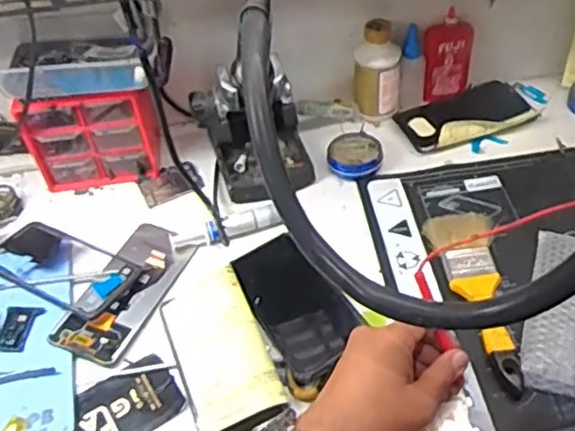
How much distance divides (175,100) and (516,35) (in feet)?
1.376

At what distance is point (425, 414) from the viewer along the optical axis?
481 mm

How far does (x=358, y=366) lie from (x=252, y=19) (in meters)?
0.264

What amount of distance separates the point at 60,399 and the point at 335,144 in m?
0.385

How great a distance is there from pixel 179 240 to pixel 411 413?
310 millimetres

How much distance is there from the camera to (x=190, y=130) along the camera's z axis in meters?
0.823

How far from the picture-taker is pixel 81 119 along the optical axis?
0.714 meters

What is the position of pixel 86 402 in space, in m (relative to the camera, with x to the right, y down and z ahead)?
(-0.174, 0.162, 0.586)

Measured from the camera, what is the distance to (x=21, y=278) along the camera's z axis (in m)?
0.675

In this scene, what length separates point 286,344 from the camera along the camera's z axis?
3.018ft

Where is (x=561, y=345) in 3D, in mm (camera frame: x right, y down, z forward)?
(235, 112, 547)

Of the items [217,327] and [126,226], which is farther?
[126,226]

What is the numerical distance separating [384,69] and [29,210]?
0.427 meters

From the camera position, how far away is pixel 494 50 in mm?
786

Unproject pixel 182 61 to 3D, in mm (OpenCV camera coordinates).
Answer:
(-121, -179, 774)

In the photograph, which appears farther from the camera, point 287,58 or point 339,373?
point 287,58

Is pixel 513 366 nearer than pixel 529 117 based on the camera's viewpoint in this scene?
Yes

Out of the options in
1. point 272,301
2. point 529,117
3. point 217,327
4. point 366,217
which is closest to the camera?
point 217,327

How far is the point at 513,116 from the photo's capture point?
0.780 meters

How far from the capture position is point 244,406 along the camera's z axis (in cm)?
54.6

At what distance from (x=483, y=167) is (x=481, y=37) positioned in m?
0.166

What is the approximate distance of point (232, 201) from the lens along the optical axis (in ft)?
2.389

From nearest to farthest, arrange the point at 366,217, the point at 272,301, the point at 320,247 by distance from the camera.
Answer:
1. the point at 320,247
2. the point at 366,217
3. the point at 272,301
